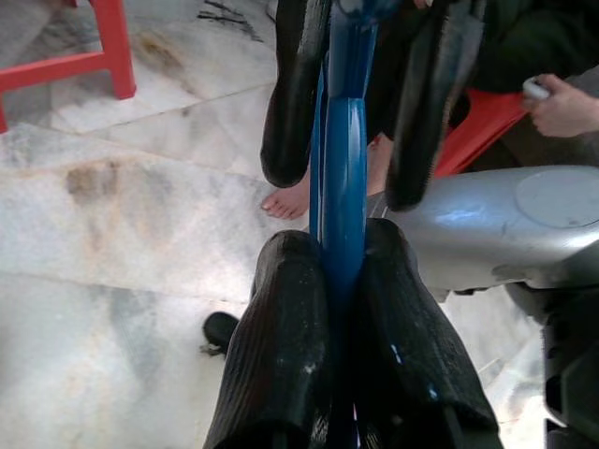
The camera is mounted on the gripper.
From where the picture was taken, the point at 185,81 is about 98.3 cm away.
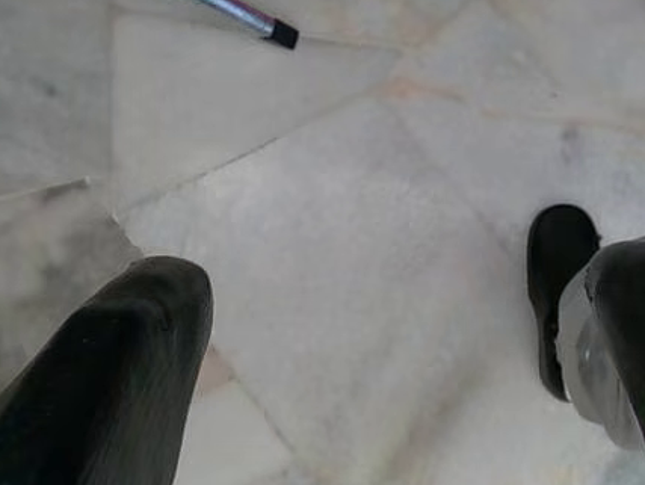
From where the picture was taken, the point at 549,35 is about 60.0 cm away.
